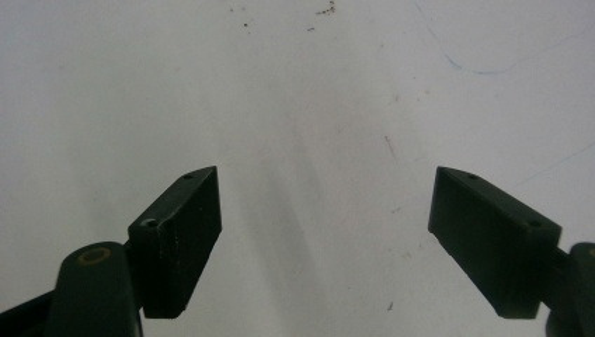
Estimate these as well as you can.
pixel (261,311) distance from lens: 17 cm
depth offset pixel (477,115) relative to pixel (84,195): 3 cm
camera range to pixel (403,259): 18 cm
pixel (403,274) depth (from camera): 18 cm
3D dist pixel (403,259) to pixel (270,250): 8 cm
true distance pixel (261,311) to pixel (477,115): 18 cm
